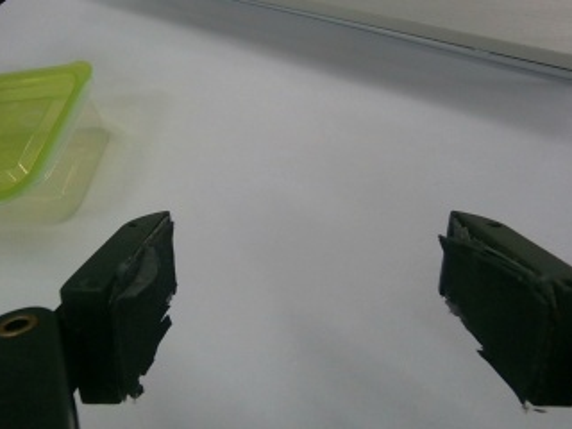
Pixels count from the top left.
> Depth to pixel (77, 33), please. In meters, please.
0.377
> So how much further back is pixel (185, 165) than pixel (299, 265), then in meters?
0.053
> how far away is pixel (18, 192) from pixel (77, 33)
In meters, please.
0.244
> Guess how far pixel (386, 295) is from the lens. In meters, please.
0.187
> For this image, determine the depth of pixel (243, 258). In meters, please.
0.214
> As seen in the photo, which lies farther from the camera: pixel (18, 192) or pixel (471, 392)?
pixel (18, 192)
